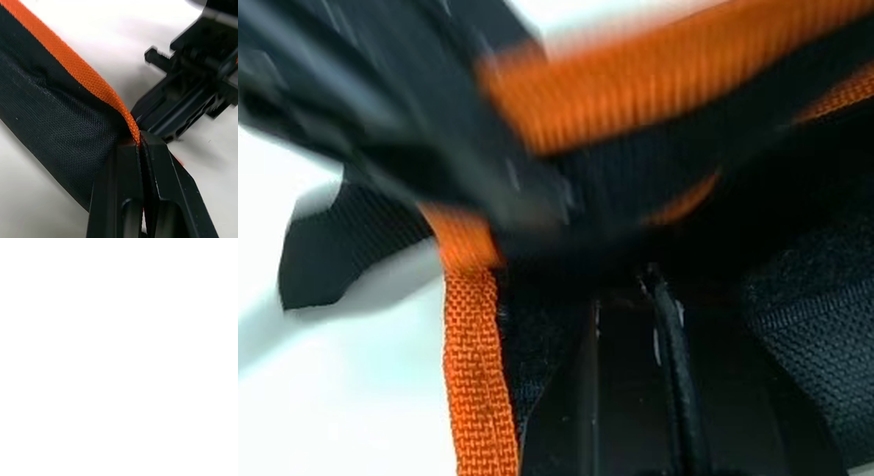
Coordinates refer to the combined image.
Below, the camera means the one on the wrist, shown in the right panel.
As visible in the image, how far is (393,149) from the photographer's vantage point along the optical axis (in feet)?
0.239

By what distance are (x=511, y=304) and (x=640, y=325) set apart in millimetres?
30

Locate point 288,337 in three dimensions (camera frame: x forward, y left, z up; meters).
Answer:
(0.126, 0.053, -0.020)

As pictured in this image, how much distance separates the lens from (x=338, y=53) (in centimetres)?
6.8

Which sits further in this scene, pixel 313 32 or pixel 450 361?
pixel 450 361

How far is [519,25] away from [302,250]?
2.92 inches

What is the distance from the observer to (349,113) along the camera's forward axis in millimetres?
70

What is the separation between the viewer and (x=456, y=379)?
0.338 feet

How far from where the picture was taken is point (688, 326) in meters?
0.073

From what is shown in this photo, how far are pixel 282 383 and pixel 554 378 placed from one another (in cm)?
7.2

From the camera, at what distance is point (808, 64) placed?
0.074 meters

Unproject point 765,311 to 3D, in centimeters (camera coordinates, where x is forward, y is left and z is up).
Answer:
(8.6, -3.0, -1.0)

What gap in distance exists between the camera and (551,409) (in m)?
0.067

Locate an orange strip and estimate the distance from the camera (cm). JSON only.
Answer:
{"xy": [481, 406], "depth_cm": 9.9}

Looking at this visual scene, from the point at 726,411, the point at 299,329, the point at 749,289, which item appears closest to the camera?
the point at 726,411

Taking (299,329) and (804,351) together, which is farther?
(299,329)

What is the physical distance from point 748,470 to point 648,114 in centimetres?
4.0

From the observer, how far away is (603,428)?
6.5 cm
